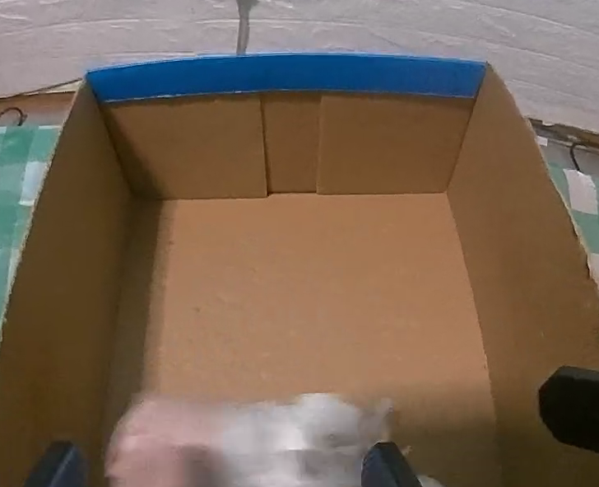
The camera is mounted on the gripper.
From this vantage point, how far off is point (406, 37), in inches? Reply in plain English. It's roughly 32.5in from the lens.
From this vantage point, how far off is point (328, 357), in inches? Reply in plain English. It's roughly 10.8in from the lens.
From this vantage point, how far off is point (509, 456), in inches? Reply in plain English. It's roughly 9.1in from the lens.
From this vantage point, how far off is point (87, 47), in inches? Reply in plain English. It's roughly 32.5in from the lens.
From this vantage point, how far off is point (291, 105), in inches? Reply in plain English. It's roughly 11.0in from the lens.
